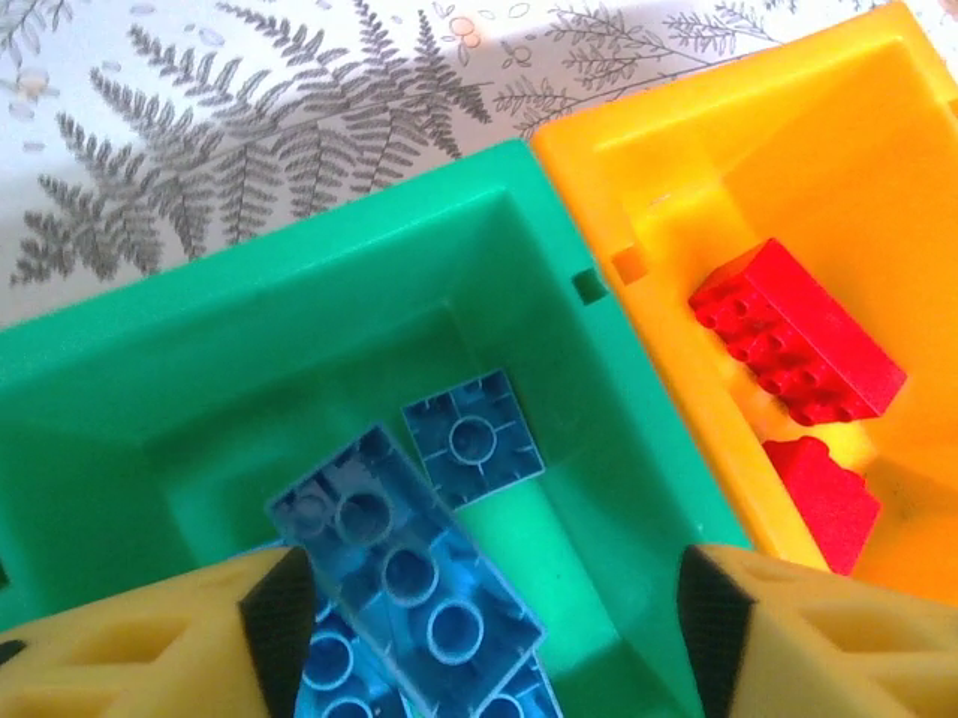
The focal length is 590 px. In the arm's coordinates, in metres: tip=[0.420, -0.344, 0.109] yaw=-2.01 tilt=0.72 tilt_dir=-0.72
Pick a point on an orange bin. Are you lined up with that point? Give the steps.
Orange bin: at (838, 165)
Going straight down, the gripper lands at: (443, 548)
Offset right in the image ~ 0.121 m
Offset up in the image ~ 0.111 m
Image right, in the arm's axes = (cos(yaw), sin(yaw)) = (cos(-2.01), sin(-2.01)) = (-0.425, -0.905)
Image up, in the arm's axes = (-sin(yaw), cos(yaw)) = (0.905, -0.425)
Move = offset right * image right + offset up * image up = 0.121 * (-0.425, -0.905) + 0.111 * (0.905, -0.425) = (0.049, -0.157) m
Target = tip + move = (0.420, -0.344) + (0.049, -0.157) = (0.469, -0.501) m
Distance to move = sqrt(0.049**2 + (-0.157)**2) = 0.164 m
Lined up (within 0.02 m)? 0.164 >= 0.02, so no
